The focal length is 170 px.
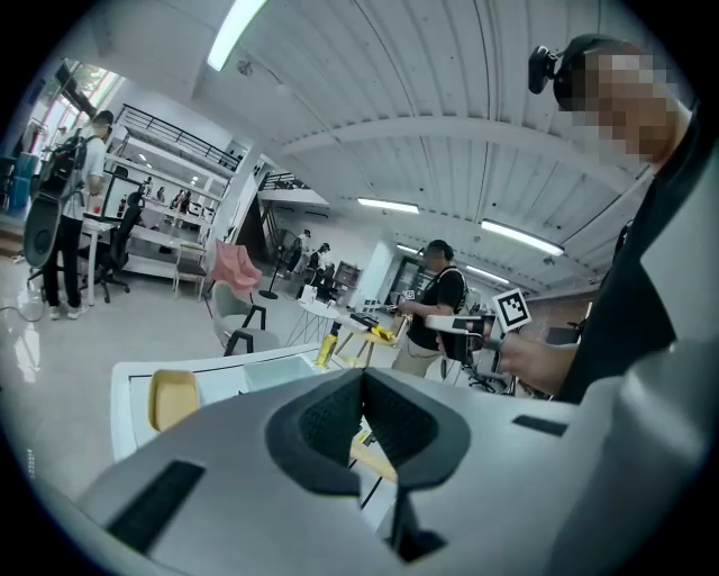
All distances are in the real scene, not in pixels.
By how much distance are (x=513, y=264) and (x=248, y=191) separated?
734.4 cm

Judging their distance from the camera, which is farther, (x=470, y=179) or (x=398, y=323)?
(x=398, y=323)

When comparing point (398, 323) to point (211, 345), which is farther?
point (398, 323)

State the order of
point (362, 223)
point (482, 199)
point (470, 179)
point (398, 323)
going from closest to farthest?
1. point (470, 179)
2. point (482, 199)
3. point (398, 323)
4. point (362, 223)

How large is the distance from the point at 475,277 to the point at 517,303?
17.163 ft

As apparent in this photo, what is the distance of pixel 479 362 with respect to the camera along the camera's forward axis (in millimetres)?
247

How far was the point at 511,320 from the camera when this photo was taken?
22.6cm

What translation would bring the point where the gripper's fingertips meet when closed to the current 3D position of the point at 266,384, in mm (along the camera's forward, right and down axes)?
(212, -218, 163)

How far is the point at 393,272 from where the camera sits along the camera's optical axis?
4.977 metres

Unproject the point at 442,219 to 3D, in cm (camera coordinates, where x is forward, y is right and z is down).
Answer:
(310.1, 164.9, -137.4)

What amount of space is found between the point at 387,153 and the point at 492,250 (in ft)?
10.190

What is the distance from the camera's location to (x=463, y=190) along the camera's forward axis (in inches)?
80.28

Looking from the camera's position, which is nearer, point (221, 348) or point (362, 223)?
point (221, 348)

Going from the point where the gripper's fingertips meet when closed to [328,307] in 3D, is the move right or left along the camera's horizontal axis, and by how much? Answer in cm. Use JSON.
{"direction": "left", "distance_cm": 33.9}

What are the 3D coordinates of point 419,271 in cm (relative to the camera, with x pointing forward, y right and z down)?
(471.2, 170.1, -46.5)

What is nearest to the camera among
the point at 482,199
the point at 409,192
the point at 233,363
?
the point at 233,363

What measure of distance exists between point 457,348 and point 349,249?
4623mm

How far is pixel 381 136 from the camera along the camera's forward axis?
1.492m

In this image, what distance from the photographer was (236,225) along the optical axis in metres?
4.001

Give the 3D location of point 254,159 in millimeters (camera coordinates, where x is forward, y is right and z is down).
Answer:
(2245, -1845, -2243)

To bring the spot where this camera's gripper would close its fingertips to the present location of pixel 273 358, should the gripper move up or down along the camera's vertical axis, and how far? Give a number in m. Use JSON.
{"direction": "down", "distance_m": 0.201}

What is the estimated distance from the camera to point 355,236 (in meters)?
4.699

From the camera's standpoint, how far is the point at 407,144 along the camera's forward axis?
169.6 centimetres

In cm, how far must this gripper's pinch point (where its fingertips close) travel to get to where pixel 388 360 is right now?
288.7

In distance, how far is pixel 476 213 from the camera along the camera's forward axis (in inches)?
93.06

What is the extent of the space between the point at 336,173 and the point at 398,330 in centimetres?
343.6

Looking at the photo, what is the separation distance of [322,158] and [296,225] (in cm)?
298.2
